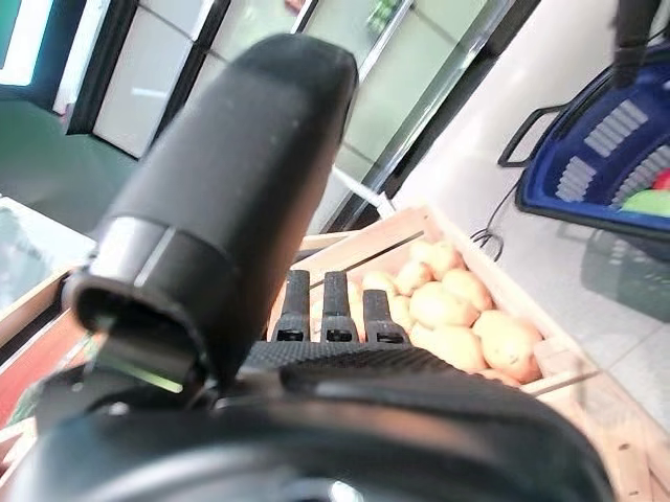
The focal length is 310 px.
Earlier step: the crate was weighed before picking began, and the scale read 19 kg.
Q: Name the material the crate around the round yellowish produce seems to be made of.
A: Light-coloured wood
Q: Work out how far the potatoes @ <461, 314> is from the camera's viewpoint. Measure in centimetres.
A: approx. 41.0 centimeters
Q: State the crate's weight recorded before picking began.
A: 19 kg
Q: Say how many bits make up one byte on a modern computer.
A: Eight bits
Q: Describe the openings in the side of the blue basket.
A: The side has groups of narrow slots arranged in rows.
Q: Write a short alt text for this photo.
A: A black robotic hand reaches over a crate of yellowish produce, with a blue basket on the floor nearby.
